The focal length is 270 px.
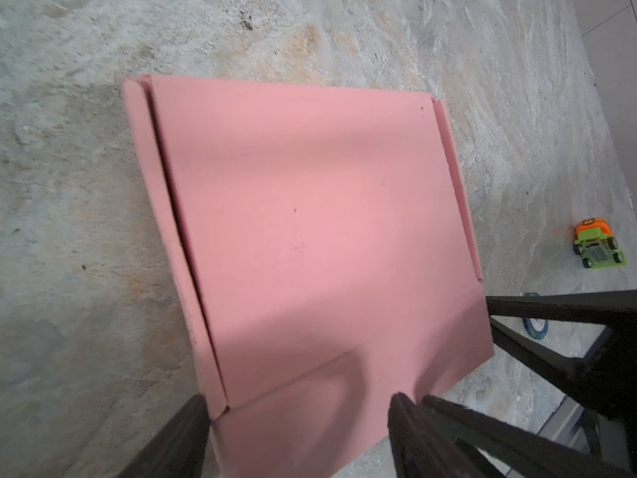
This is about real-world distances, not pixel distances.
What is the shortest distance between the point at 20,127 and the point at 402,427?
0.171m

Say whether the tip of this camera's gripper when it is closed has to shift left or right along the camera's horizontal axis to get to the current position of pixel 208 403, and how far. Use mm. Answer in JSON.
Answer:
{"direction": "left", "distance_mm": 26}

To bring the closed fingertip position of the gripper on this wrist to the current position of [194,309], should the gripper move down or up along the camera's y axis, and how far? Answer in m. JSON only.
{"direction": "up", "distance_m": 0.035}

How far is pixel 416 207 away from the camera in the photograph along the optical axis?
140 millimetres

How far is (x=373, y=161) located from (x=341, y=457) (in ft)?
0.383

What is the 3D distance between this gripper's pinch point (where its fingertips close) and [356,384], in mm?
28

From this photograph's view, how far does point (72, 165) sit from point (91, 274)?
1.69 inches

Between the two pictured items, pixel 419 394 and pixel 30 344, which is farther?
pixel 419 394

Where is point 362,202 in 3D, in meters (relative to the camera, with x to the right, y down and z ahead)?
(0.019, -0.015, 0.122)

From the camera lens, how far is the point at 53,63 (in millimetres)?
107

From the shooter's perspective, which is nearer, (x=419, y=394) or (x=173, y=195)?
(x=173, y=195)

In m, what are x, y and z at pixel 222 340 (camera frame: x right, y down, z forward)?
(-0.031, 0.031, 0.082)

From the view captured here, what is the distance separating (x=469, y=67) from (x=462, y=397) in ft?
0.926

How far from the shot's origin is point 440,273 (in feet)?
0.464

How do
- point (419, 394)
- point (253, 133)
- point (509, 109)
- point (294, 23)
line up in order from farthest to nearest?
point (509, 109), point (294, 23), point (419, 394), point (253, 133)

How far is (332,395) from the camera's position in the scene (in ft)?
0.328

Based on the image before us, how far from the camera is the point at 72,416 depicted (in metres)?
0.088

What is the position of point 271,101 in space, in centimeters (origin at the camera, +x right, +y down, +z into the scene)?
(-1.9, -5.0, 10.6)

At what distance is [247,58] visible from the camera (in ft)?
0.511

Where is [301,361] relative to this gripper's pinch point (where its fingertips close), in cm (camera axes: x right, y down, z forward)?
(0.2, -1.4, 0.4)

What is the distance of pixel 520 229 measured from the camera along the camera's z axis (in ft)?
0.928

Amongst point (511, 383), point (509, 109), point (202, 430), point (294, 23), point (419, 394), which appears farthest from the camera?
point (509, 109)

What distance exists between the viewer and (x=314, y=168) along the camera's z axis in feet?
0.365

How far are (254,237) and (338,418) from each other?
72 millimetres

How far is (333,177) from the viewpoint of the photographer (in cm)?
11.6

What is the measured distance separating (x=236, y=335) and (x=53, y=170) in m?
0.097

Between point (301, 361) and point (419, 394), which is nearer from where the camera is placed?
point (301, 361)
